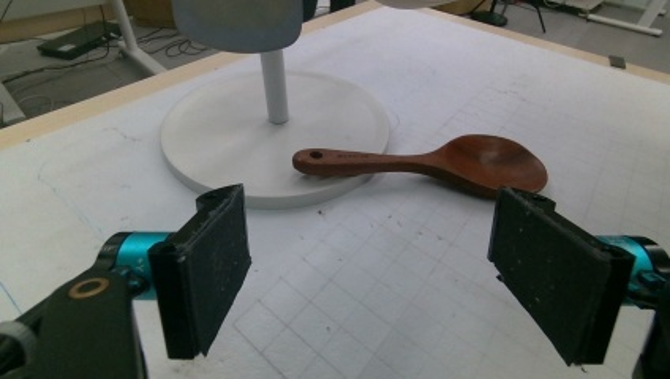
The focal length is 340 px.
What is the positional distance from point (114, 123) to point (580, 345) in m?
0.372

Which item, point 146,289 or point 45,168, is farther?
point 45,168

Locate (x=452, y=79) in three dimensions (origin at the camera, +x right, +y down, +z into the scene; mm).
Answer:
(147, -138, 429)

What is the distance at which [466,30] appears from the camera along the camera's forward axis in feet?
1.841

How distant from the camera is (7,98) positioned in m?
1.389

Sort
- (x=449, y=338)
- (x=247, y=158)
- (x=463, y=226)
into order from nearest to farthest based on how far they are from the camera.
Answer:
1. (x=449, y=338)
2. (x=463, y=226)
3. (x=247, y=158)

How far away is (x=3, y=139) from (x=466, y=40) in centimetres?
57.9

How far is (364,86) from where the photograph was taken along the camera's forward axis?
403 millimetres

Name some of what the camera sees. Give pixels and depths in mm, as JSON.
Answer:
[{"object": "dark spoon", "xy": [427, 161], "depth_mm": 272}]

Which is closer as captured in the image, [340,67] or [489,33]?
[340,67]

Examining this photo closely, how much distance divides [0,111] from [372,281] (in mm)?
1755

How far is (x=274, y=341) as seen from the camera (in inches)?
7.37

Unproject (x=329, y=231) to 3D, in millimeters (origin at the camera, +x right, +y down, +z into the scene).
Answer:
(-4, 30, 245)

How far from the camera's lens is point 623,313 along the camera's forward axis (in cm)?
21.3

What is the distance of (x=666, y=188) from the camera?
0.994 feet

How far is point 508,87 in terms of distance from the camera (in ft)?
1.394

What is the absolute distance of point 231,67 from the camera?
421mm

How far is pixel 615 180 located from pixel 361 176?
235 millimetres
